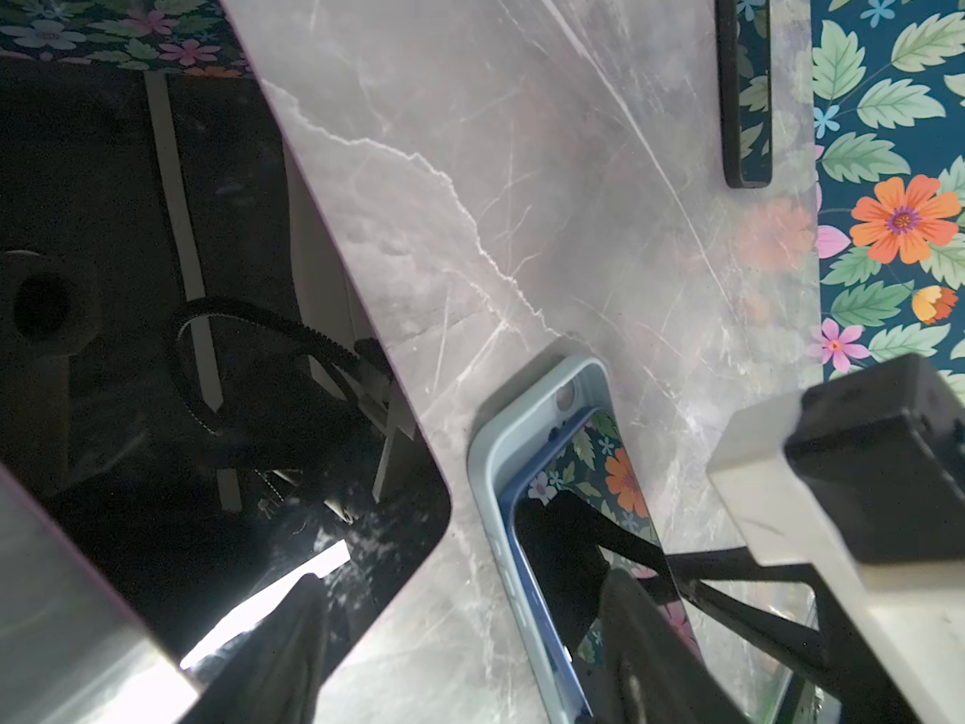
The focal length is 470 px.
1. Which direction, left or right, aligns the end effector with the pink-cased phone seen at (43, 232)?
Left
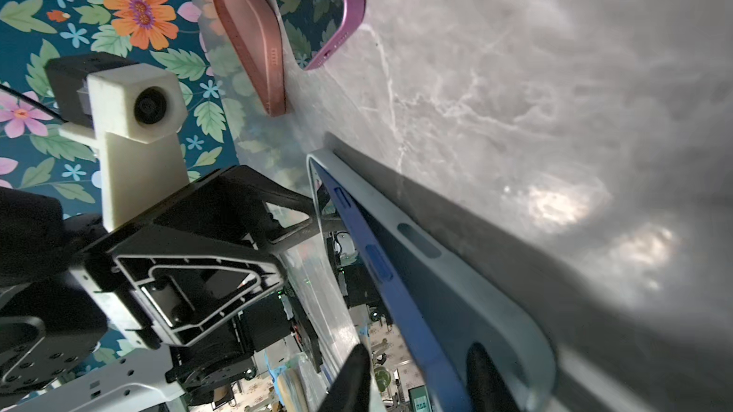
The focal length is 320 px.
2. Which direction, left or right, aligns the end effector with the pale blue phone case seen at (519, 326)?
Right
